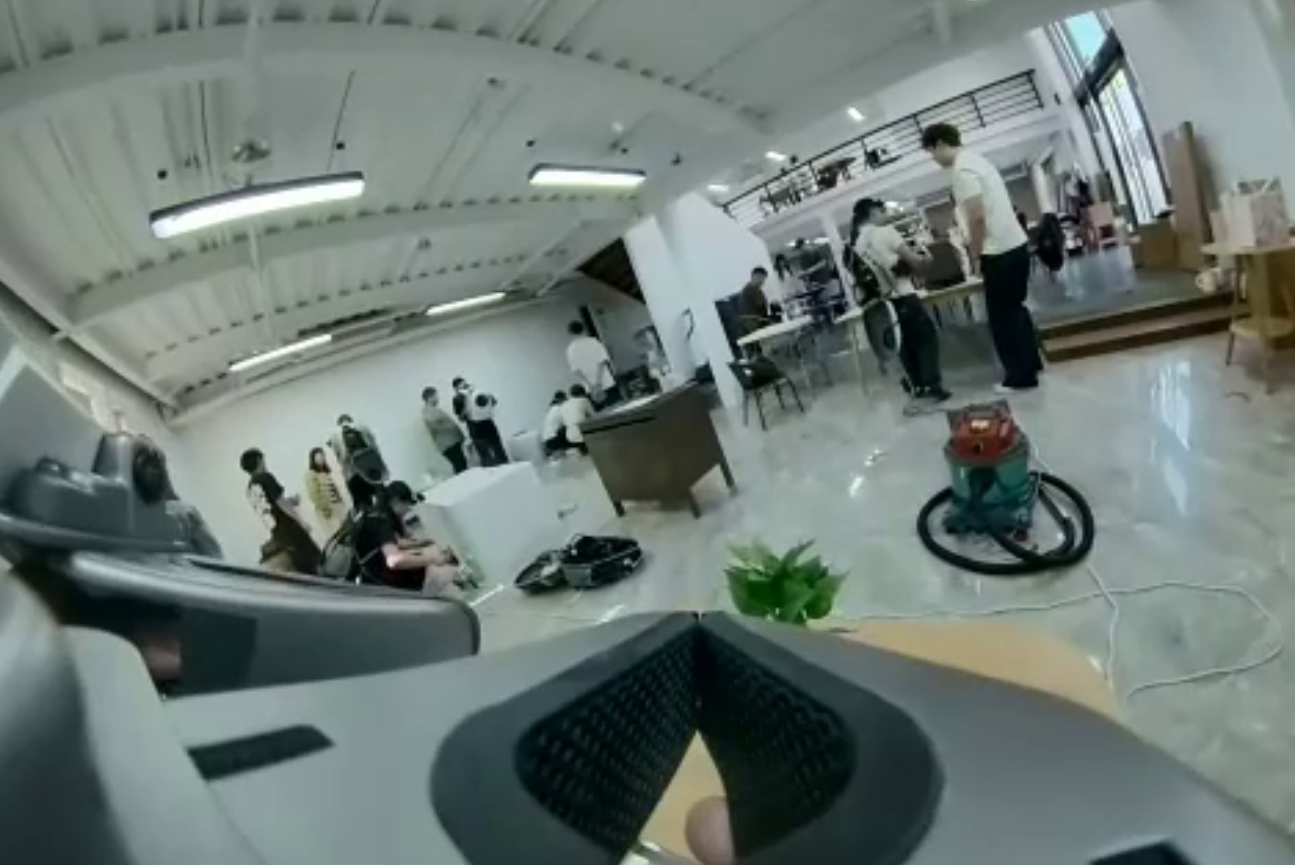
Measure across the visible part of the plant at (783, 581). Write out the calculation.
Real size ≈ 16.1 cm
Edge pixels: (727, 581), (840, 581)
Size in pixels = 840 - 727 = 113 px
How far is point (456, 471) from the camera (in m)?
5.388
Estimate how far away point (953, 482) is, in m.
1.509
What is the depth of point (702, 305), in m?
5.174
